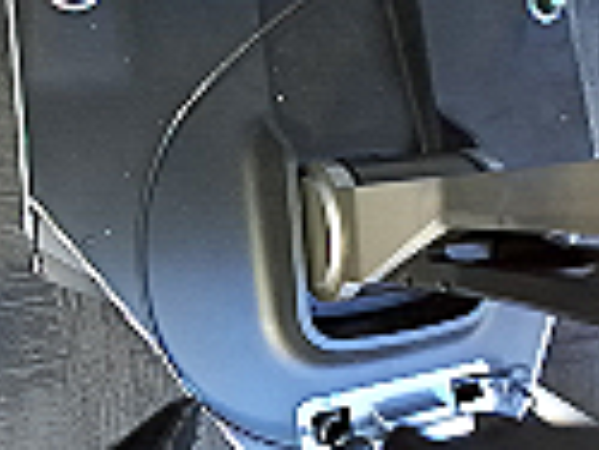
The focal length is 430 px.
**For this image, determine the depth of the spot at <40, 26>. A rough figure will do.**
~35 centimeters.

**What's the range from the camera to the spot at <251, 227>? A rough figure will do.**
~39 centimeters.

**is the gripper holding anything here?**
I can't make out anything clearly held by a gripper in this view.

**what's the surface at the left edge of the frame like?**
Grey and rough-textured

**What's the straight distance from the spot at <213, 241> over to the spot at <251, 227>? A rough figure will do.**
~4 centimeters.

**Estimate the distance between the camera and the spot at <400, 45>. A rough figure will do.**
~52 centimeters.

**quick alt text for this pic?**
Blurry close-up of a tan, arm-like part beside a rounded opening in a dark blue-grey panel.

